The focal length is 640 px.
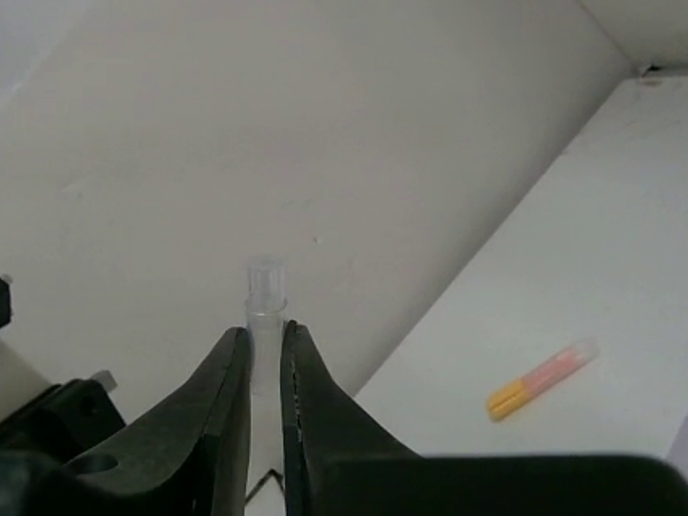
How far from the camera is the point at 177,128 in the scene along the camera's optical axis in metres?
0.728

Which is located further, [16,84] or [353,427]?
[16,84]

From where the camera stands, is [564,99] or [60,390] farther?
[564,99]

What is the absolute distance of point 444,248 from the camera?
867mm

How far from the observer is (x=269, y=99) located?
75.5 centimetres

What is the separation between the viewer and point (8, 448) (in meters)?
0.221

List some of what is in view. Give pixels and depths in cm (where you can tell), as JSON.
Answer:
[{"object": "orange-pink pen", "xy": [544, 377], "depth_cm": 61.2}, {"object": "clear pen cap", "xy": [266, 290]}]

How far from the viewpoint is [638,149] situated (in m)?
0.738

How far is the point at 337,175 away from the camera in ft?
2.626

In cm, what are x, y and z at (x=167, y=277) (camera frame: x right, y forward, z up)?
(-21.4, 76.0, -2.3)

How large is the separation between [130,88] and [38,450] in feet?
1.833

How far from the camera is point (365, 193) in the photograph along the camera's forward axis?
81.7 centimetres

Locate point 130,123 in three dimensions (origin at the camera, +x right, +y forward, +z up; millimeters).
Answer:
(-244, 711, 153)

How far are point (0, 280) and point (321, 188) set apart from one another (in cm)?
57.7

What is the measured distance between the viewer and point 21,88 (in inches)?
26.31

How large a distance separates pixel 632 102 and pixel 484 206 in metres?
0.214

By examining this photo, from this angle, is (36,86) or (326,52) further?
(326,52)

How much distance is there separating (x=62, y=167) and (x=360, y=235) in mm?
369
